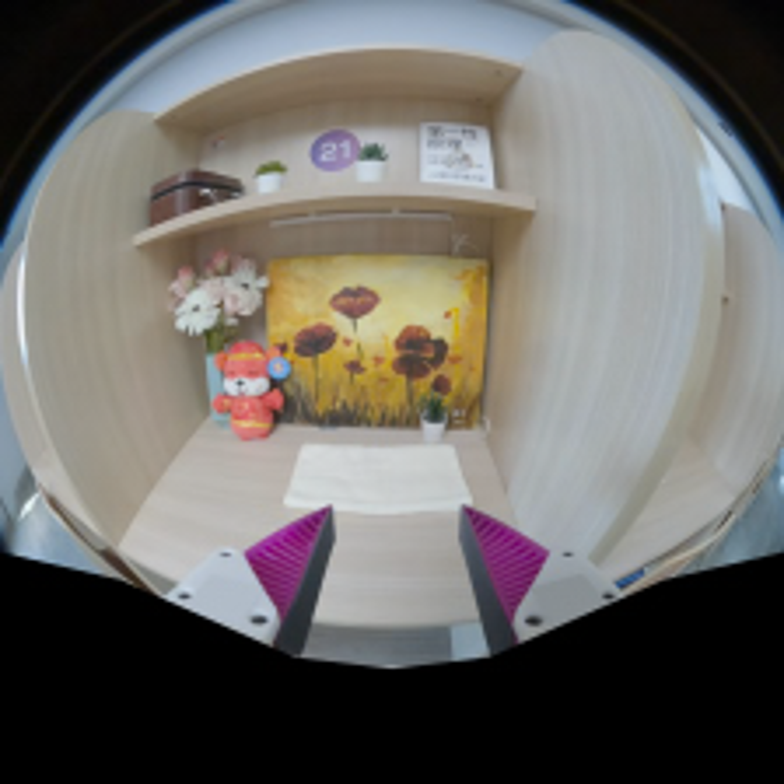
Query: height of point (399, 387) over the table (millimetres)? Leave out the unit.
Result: 104
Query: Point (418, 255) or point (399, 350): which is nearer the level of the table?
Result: point (399, 350)
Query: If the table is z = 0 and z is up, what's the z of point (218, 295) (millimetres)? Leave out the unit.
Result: 336
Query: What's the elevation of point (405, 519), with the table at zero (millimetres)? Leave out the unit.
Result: 0
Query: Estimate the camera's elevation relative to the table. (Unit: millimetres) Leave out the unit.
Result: 419
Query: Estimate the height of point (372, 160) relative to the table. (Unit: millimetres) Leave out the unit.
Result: 567
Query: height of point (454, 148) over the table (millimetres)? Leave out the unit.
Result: 638
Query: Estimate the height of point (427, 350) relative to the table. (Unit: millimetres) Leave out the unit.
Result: 186
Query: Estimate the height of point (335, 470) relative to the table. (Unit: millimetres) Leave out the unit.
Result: 0
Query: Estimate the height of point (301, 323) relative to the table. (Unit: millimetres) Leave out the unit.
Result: 245
